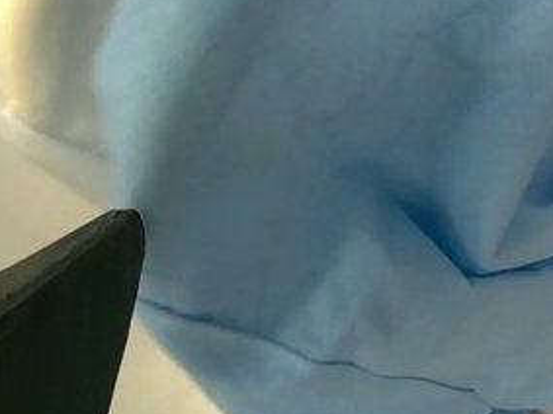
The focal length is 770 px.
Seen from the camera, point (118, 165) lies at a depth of 160 mm.
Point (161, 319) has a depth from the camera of 181 mm.
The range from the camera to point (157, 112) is 154 mm.
